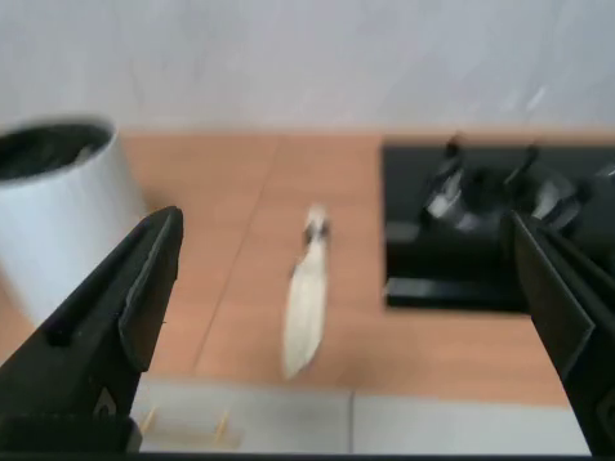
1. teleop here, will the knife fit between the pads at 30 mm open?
No.
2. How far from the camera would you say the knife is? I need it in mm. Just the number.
480
